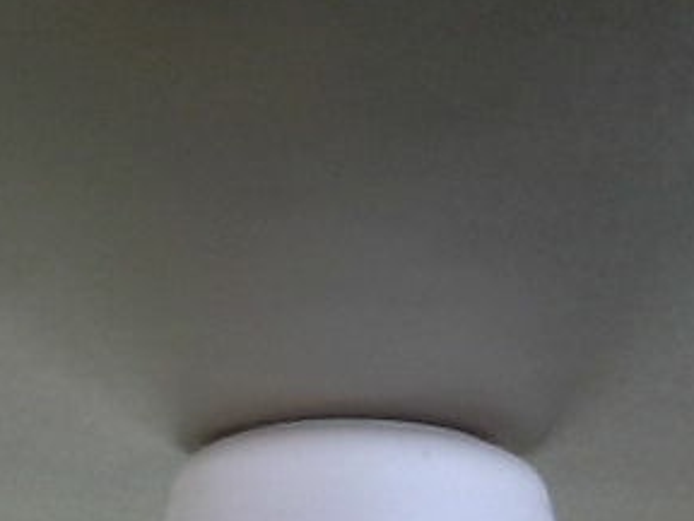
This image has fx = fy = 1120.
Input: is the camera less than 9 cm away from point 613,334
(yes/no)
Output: no
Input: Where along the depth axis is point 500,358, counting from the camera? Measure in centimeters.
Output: 14.0 cm
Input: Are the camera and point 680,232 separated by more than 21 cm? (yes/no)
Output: no
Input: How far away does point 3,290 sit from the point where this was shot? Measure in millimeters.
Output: 115 mm
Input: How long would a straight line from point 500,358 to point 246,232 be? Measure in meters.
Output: 0.048 m
